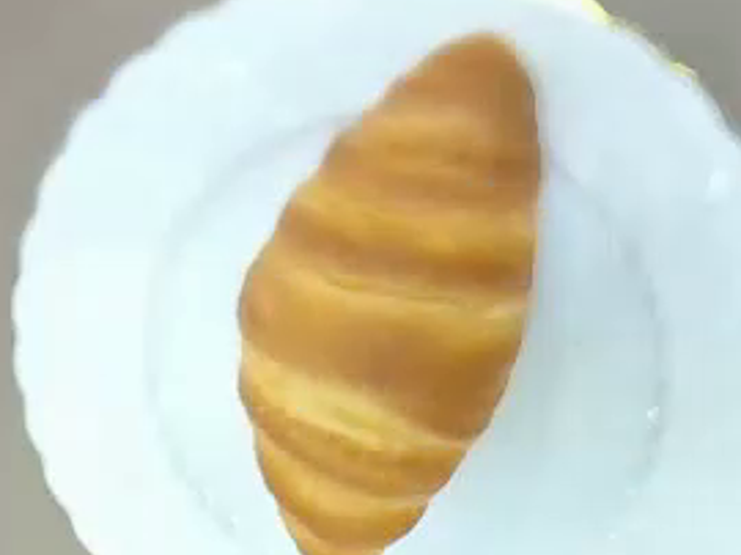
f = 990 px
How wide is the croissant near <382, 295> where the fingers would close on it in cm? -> 6.3
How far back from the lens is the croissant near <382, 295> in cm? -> 21.4
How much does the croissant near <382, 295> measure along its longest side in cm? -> 12.2
